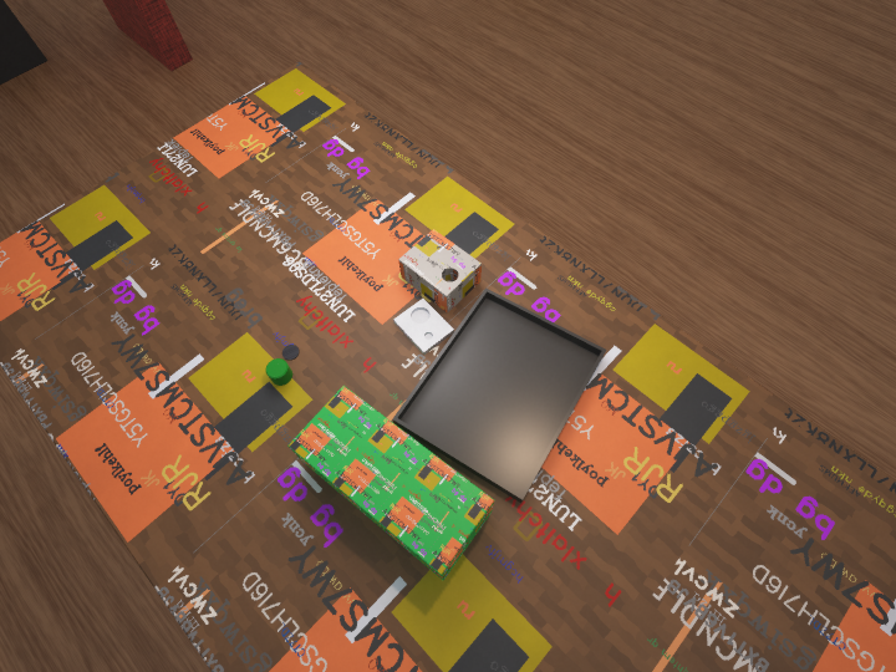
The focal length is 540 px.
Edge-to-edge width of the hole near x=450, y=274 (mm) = 22
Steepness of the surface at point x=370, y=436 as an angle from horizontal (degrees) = 0
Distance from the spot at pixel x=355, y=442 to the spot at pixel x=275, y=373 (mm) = 155
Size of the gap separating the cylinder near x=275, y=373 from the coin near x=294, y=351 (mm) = 9
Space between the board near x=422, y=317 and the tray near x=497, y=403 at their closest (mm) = 5
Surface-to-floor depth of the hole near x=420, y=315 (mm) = 7
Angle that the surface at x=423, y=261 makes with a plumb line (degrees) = 90
